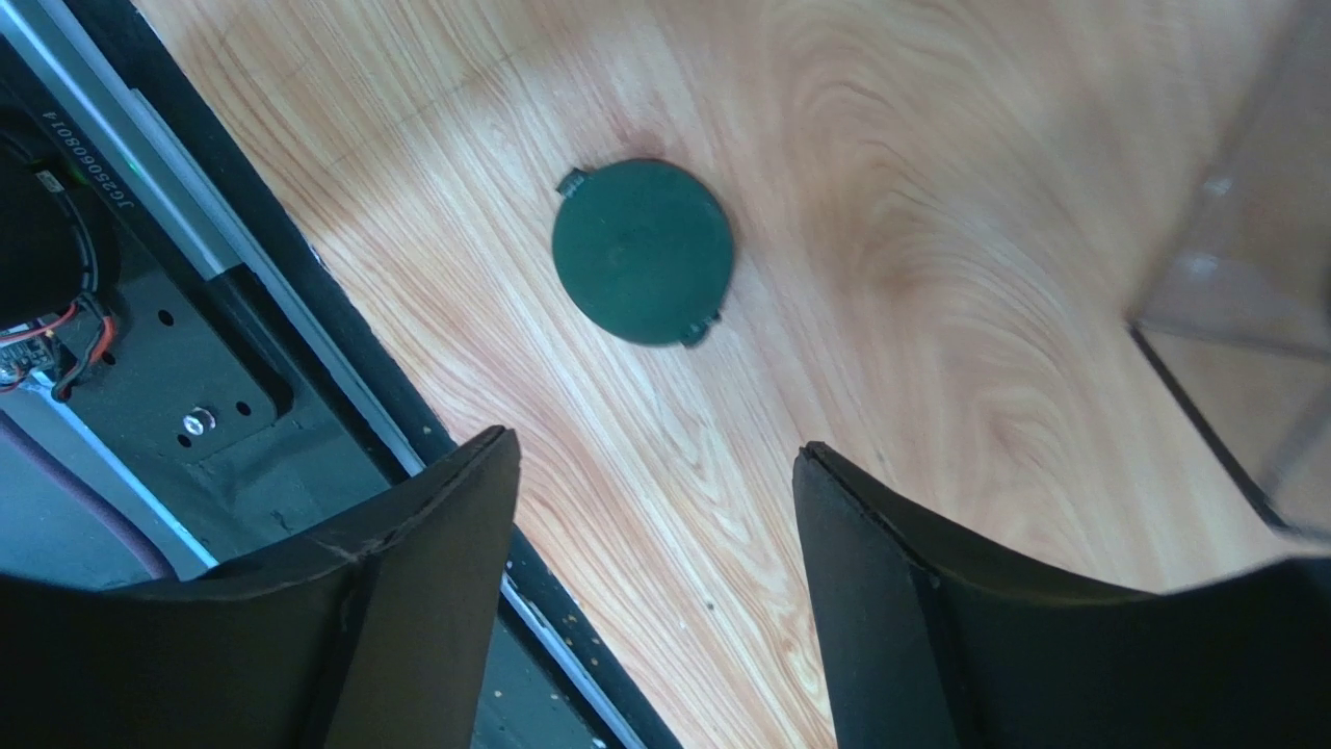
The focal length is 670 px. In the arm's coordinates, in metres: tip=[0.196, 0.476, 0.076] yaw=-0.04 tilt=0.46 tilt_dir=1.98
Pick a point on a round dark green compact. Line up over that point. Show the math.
Round dark green compact: at (645, 242)
Where the gripper would land: (696, 343)
Error right in the picture ≈ -0.015 m
Error up in the picture ≈ 0.030 m
Picture right, in the arm's axes = (cos(yaw), sin(yaw)) = (cos(-0.04), sin(-0.04)) = (0.999, -0.040)
Picture up, in the arm's axes = (-sin(yaw), cos(yaw)) = (0.040, 0.999)
Move = error right × picture right + error up × picture up = -0.015 × (0.999, -0.040) + 0.030 × (0.040, 0.999) = (-0.014, 0.031) m
New position = tip + move = (0.196, 0.476) + (-0.014, 0.031) = (0.182, 0.507) m
Length of the move = √((-0.014)² + 0.031²) = 0.034 m
Lined up before the move (within 0.02 m)? 0.034 ≥ 0.02, so no
